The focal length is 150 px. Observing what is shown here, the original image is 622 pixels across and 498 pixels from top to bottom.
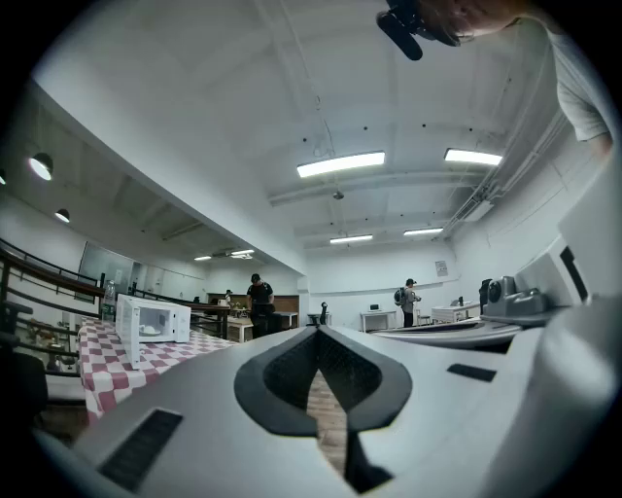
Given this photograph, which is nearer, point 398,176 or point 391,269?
point 398,176

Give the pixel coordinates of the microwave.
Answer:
[151,322]

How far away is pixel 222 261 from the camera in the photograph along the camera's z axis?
5.668 meters

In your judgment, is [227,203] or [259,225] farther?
[259,225]

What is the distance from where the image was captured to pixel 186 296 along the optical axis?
4.464 metres

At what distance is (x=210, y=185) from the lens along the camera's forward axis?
1791mm

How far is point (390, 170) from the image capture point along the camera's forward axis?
2.649 meters

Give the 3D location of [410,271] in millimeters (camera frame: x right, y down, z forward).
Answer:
(3388, 707, 4565)

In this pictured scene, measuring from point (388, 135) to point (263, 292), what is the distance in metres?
3.810

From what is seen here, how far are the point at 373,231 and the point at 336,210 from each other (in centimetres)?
138.5

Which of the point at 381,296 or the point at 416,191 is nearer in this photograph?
the point at 416,191

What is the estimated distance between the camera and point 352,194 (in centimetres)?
327.9

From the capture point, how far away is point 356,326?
4.571 metres

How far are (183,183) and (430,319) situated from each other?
6.521 metres

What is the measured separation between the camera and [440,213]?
3.690m

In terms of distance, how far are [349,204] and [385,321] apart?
12.510 feet

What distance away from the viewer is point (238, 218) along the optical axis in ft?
7.815

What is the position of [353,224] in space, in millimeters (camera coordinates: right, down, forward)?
(1214, -842, 4363)
